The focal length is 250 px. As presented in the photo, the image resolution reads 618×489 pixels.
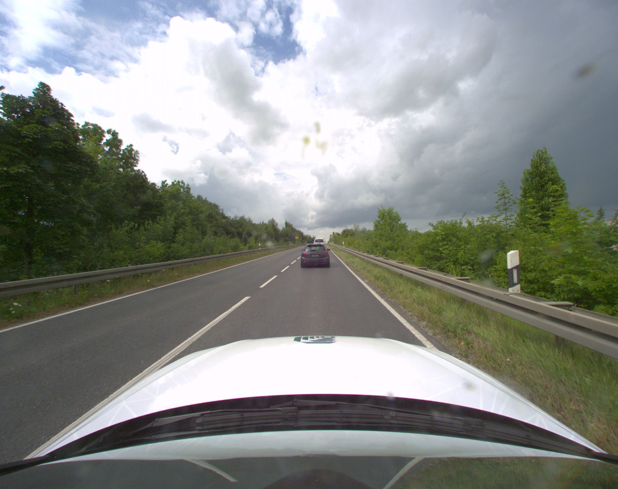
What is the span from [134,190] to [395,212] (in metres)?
22.7

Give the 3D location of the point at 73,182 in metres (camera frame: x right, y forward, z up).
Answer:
(-8.23, 8.91, 2.12)

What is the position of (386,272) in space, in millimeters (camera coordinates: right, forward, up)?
(3122, 10161, -1101)

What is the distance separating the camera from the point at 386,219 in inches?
824

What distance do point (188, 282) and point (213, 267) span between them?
5009 millimetres

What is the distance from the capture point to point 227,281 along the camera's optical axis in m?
10.2

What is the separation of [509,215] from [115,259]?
49.4 feet

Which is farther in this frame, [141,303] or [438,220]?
[438,220]

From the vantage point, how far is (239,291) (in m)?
8.11

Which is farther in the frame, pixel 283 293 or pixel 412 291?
pixel 283 293

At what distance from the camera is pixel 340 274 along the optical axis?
11.8 meters

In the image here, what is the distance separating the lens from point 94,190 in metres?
15.3

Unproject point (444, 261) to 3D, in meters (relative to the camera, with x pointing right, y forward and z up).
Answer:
(4.92, 9.14, -0.62)

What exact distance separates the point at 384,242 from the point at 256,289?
12139mm

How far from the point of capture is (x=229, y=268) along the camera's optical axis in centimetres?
1554

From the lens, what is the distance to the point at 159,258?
14.0m

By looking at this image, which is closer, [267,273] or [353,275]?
[353,275]

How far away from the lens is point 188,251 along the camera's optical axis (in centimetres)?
1481

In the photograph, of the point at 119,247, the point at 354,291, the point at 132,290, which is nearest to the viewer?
the point at 354,291

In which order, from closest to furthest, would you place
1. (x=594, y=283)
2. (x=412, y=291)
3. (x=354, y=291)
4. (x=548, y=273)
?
1. (x=594, y=283)
2. (x=548, y=273)
3. (x=412, y=291)
4. (x=354, y=291)

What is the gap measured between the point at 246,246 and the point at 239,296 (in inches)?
1046

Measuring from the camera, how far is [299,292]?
25.3 ft

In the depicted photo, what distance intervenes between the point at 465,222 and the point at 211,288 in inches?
387
